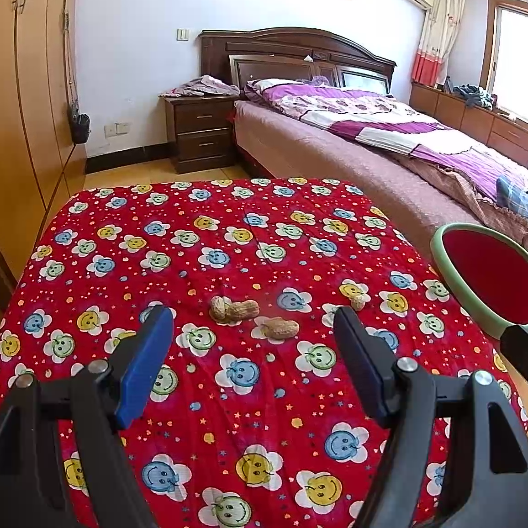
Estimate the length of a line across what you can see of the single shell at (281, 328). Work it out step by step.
Real size ≈ 3.6 cm
Edge pixels: (261, 328), (299, 328)
Apparent size = 299 - 261 = 38 px
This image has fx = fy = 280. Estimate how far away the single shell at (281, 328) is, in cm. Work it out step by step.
Depth = focal length × real size / apparent size = 280 × 3.6 / 38 = 26.5 cm
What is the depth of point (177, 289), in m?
0.297
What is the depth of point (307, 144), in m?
1.173
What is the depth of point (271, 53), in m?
1.882
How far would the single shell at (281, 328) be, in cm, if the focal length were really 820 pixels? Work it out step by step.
Depth = focal length × real size / apparent size = 820 × 3.6 / 38 = 77.7 cm
